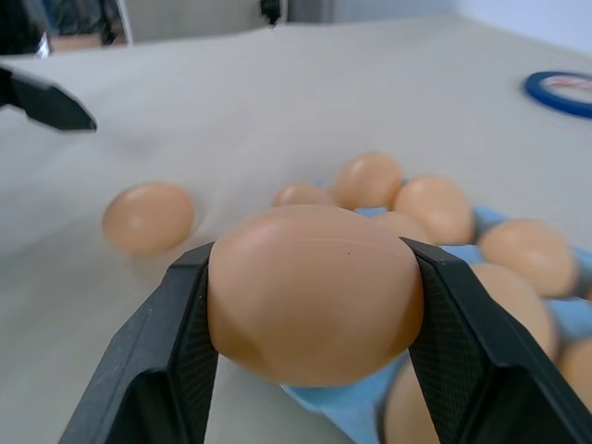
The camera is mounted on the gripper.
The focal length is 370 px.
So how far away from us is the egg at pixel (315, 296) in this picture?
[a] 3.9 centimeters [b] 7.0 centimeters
b

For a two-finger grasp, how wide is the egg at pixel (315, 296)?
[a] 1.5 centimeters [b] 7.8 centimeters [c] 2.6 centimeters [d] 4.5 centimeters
d

